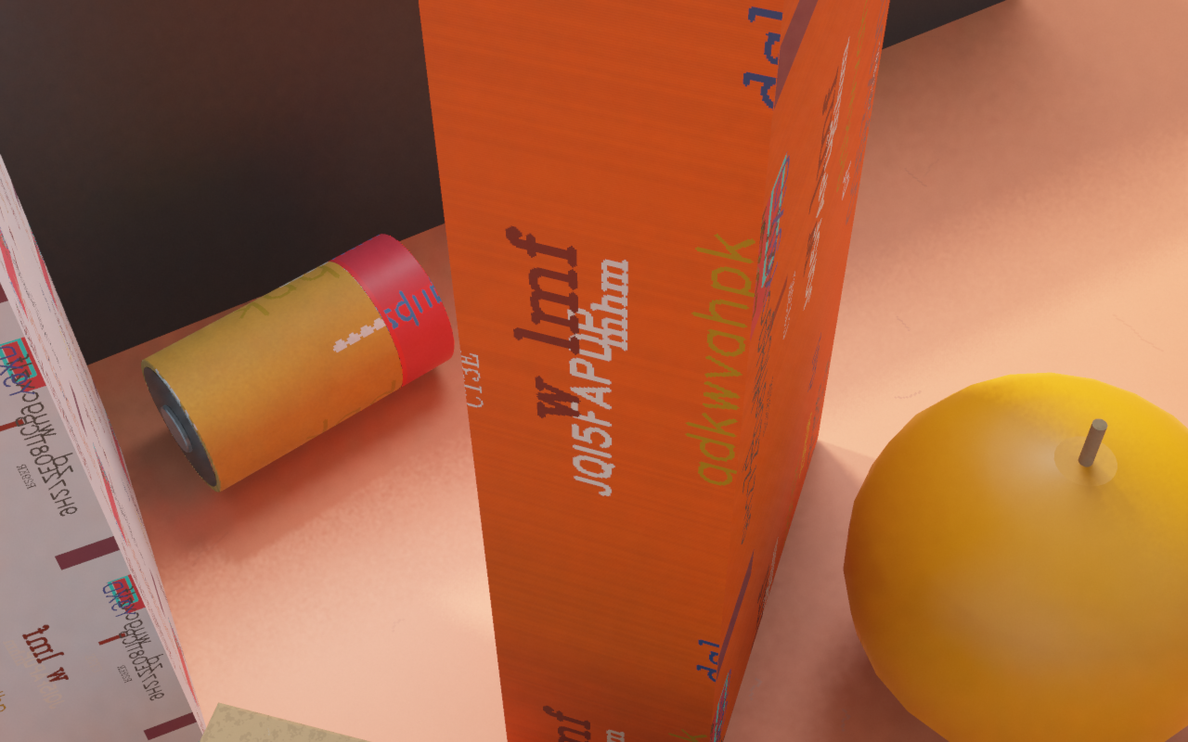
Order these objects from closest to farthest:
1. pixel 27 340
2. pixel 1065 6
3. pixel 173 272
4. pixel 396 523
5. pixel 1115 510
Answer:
pixel 27 340, pixel 1115 510, pixel 396 523, pixel 173 272, pixel 1065 6

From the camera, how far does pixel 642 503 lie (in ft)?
0.748

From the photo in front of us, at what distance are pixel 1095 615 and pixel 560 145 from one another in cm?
13.3

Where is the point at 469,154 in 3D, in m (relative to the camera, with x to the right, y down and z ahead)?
(-0.015, -0.026, 0.185)

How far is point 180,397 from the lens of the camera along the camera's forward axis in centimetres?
32.4

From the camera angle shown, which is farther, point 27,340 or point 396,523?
point 396,523

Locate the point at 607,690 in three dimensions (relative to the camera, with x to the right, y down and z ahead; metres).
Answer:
(0.002, 0.056, 0.276)

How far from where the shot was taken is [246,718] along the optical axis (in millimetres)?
253

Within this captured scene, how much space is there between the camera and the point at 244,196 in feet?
1.181

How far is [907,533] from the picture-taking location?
10.73 inches

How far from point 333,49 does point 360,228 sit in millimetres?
55

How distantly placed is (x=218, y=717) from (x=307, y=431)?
0.097 m

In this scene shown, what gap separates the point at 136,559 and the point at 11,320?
0.277 feet

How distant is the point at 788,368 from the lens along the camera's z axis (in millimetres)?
249

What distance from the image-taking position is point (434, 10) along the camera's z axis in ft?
0.557

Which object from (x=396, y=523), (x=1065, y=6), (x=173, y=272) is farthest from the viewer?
(x=1065, y=6)

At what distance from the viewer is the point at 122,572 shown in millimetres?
246

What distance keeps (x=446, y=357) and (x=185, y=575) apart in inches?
2.95

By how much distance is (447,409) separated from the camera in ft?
1.186

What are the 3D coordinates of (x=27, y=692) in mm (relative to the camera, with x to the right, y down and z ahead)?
(-94, 53, 259)

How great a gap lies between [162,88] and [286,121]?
0.103 feet
